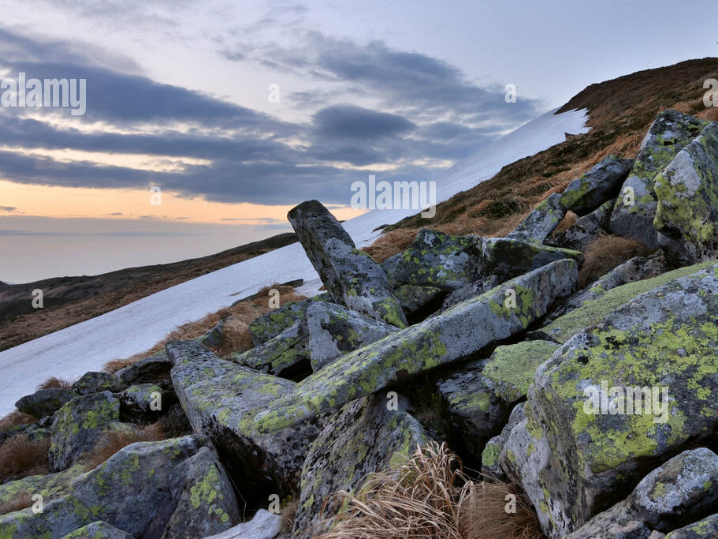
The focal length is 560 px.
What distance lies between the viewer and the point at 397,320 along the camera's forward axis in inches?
443

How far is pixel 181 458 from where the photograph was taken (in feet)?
26.7

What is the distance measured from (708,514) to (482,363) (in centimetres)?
359

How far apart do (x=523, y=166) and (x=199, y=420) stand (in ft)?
132

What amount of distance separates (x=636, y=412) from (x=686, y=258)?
19.0 ft

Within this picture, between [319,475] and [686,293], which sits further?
[319,475]

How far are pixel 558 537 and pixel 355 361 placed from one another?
9.58ft

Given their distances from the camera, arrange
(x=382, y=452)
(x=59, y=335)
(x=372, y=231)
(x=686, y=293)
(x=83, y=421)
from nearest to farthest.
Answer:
(x=686, y=293) < (x=382, y=452) < (x=83, y=421) < (x=59, y=335) < (x=372, y=231)

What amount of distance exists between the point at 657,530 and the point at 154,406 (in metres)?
10.3

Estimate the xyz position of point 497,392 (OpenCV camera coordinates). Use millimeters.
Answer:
(1434, 1259, 5781)

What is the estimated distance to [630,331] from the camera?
4.20m

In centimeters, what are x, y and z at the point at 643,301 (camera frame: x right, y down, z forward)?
(229, 26, 440)

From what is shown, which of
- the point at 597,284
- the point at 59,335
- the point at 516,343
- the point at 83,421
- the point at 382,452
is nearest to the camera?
the point at 382,452

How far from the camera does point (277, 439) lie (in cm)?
761

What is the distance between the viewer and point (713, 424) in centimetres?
358

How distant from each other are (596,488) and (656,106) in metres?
44.7

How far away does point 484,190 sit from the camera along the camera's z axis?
42209mm

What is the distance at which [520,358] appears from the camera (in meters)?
6.28

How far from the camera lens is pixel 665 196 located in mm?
8525

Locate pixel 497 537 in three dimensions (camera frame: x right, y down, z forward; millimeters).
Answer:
(1057, 2015, 4324)

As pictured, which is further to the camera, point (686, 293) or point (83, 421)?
point (83, 421)

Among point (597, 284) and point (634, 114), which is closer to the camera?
point (597, 284)

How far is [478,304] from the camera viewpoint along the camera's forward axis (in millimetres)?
7195
